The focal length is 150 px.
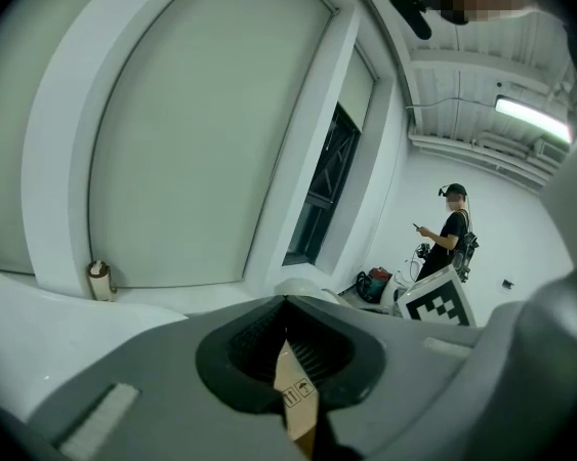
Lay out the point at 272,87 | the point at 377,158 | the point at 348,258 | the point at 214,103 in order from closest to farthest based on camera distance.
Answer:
the point at 214,103 < the point at 272,87 < the point at 377,158 < the point at 348,258

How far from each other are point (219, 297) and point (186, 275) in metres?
0.22

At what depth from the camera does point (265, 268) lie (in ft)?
2.70

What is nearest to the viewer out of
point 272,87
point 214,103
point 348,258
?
point 214,103

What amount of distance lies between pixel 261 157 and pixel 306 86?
0.51 meters

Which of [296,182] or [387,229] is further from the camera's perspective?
[387,229]

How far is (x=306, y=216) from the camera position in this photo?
1618mm

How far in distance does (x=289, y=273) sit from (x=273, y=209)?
28.43 inches

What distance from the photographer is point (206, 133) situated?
0.51 meters

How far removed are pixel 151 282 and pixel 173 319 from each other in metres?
0.24

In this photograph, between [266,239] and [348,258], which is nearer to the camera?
[266,239]

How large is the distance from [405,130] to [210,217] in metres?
2.67

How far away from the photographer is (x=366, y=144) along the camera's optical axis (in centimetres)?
128.3

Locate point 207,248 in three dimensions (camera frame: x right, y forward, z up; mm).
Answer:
(-392, 701, -89)

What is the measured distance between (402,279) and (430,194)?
4.718ft

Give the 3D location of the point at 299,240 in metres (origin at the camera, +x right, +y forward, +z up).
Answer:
(0.124, 1.695, -0.108)

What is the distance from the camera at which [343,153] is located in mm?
1403

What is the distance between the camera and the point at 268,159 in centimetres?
73.2

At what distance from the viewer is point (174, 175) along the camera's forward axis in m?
0.50

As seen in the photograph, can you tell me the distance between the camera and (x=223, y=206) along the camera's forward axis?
26.79 inches

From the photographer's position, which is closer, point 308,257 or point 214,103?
point 214,103

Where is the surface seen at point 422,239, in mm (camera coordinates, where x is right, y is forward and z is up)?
(2125, 1994, -161)

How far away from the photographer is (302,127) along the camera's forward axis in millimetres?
690
